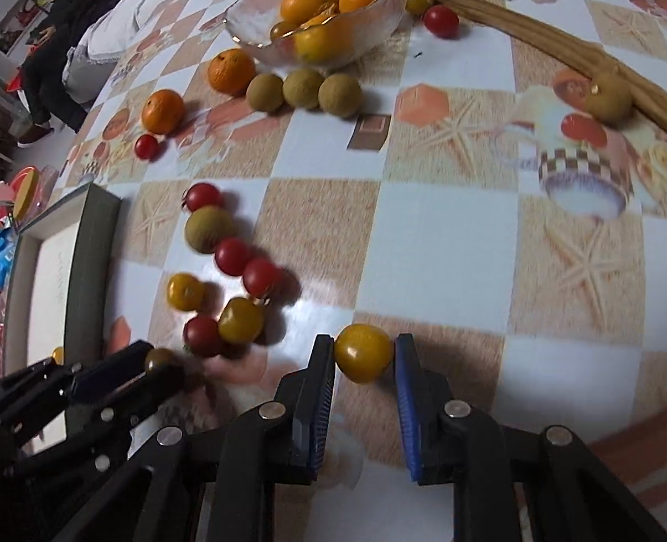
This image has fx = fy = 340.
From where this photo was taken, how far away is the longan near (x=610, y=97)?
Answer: 10.7 cm
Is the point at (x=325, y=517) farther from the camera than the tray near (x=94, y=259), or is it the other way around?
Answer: the tray near (x=94, y=259)
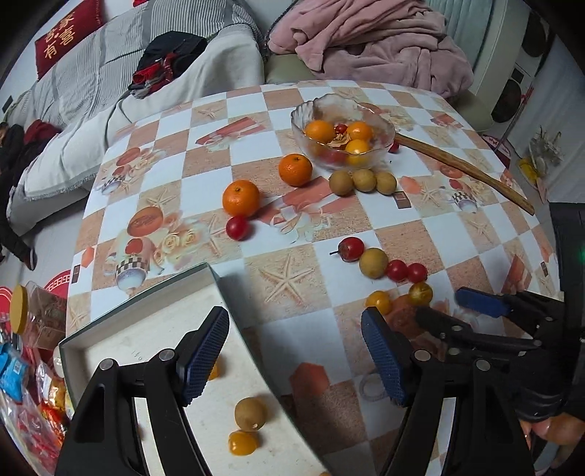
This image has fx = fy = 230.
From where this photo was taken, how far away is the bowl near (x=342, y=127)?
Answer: 26.5 cm
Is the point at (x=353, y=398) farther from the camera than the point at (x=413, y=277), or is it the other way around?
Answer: the point at (x=413, y=277)
